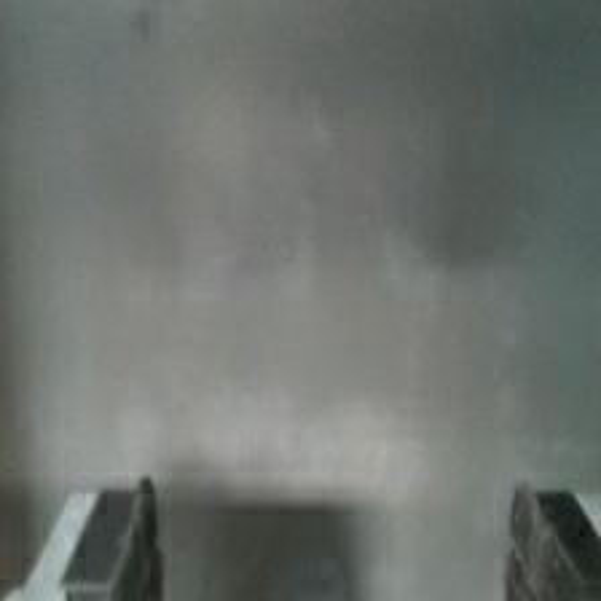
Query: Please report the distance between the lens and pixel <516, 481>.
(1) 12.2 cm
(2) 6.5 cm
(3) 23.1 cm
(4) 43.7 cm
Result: (1)
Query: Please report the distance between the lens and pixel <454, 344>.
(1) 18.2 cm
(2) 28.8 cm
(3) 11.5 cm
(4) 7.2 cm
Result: (3)
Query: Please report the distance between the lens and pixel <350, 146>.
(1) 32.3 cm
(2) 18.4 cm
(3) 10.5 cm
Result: (3)
